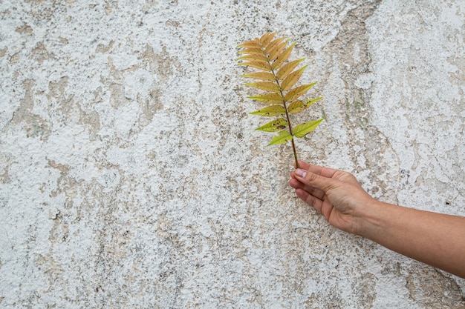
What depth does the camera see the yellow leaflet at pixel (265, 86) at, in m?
0.664 m.
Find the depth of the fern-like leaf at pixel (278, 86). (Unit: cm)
66.5 cm.
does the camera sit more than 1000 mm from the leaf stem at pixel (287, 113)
Nope.
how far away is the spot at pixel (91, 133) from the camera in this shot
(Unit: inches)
29.2 in.
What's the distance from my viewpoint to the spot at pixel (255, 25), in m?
0.751 m.
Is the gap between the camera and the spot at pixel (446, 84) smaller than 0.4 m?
Nope.
